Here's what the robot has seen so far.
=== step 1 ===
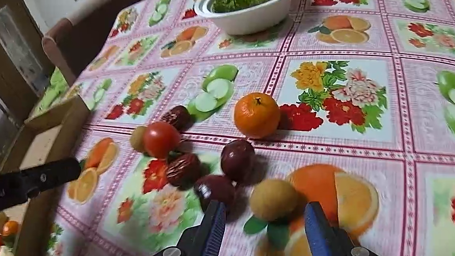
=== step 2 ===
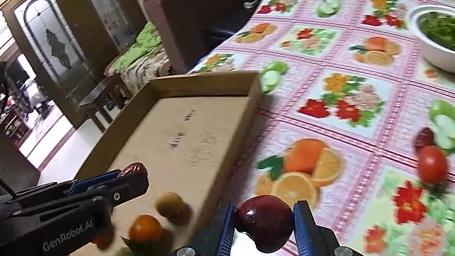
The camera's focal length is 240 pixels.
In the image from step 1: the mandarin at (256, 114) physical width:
4 centimetres
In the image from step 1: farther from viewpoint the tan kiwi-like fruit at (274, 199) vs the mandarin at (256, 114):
the mandarin
